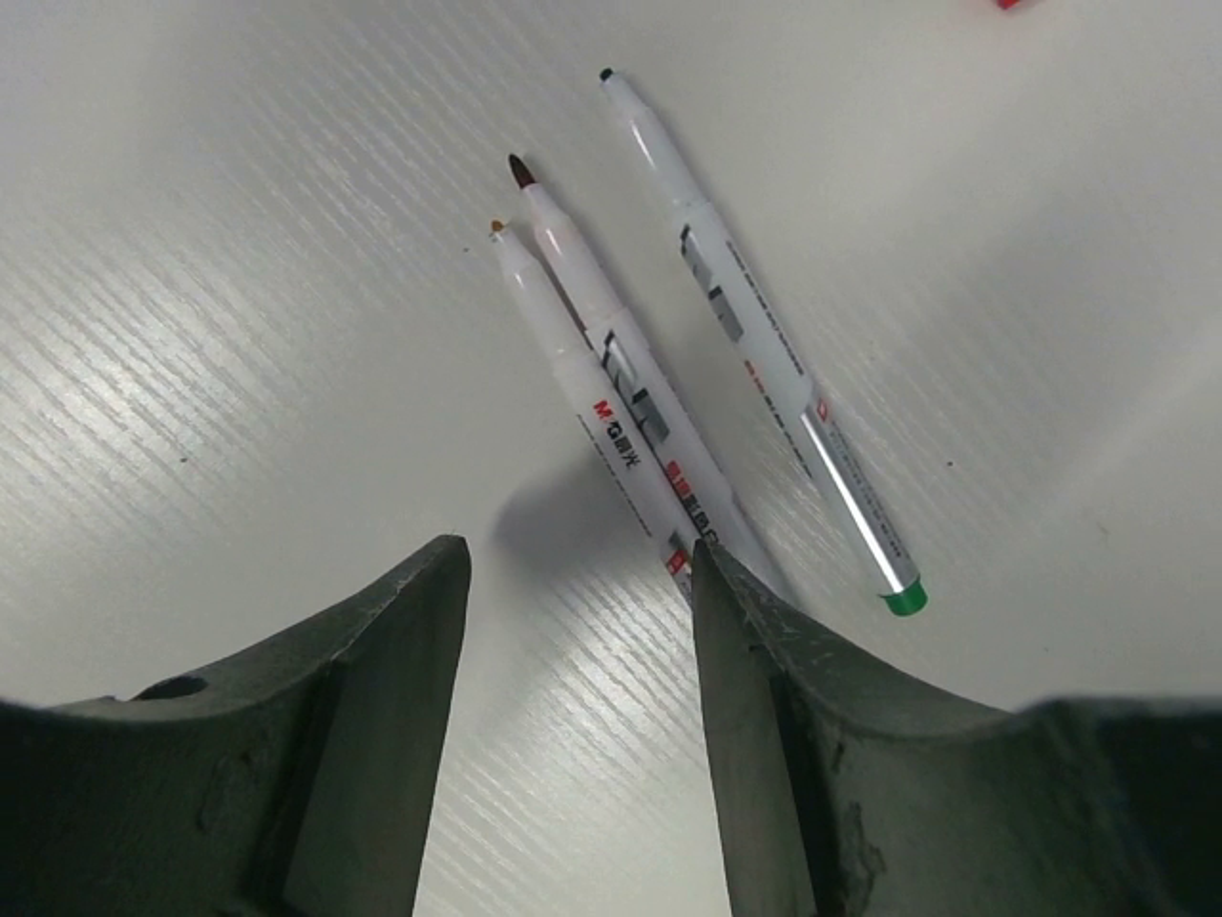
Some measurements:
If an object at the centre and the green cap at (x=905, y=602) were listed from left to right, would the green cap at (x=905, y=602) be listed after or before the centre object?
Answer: After
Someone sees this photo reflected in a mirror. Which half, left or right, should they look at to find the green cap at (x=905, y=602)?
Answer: Left
